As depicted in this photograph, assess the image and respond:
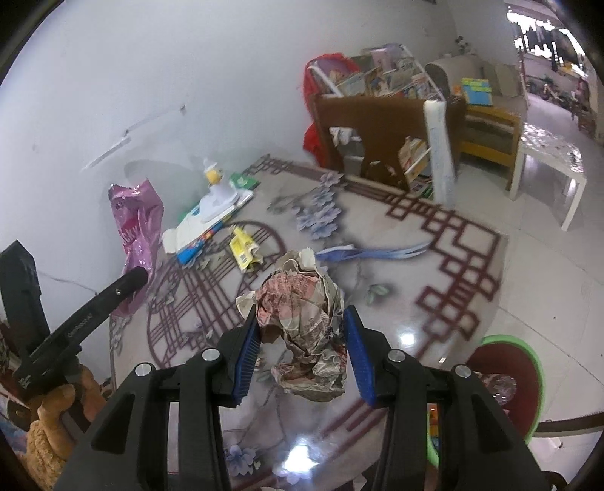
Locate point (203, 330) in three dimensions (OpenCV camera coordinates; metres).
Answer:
(-0.202, 0.154, 0.431)

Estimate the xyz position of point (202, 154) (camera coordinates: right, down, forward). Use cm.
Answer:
(-38.0, -38.2, 77.1)

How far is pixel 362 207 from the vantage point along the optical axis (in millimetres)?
483

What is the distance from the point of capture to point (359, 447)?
0.211 metres

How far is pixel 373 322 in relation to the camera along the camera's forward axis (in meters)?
0.320

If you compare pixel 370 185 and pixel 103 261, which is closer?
pixel 370 185

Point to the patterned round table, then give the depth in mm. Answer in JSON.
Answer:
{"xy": [446, 264], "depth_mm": 325}

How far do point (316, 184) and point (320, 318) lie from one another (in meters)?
0.549

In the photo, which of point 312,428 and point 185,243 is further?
point 185,243

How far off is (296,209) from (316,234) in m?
0.117

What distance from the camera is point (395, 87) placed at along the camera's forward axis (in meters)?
0.984

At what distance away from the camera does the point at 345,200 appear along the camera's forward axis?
520 millimetres

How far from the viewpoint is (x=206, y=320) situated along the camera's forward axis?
1.465 ft

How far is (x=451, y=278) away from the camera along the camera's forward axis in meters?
0.308

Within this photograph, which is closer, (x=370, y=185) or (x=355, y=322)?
(x=355, y=322)

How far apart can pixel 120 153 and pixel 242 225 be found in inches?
21.46

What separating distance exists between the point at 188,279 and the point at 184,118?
0.584 m

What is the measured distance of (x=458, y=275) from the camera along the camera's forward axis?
30.5 cm

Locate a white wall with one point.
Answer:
[189, 68]
